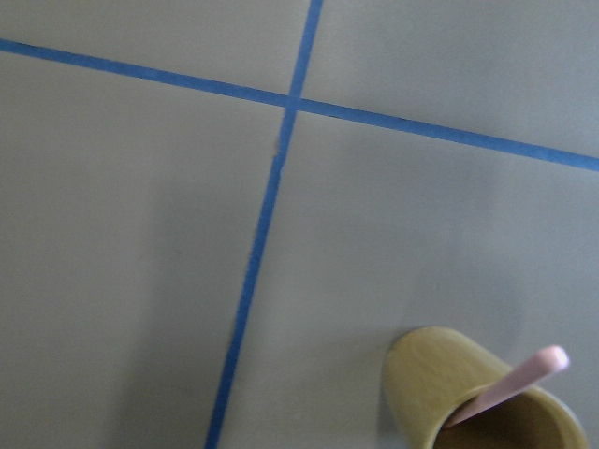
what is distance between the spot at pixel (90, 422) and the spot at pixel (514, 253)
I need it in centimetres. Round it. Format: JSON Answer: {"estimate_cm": 37}
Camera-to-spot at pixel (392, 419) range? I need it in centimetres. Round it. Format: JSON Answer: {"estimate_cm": 34}
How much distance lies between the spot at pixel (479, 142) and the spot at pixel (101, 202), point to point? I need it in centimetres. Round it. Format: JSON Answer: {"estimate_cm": 31}
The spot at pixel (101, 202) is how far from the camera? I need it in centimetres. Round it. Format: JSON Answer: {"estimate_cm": 36}
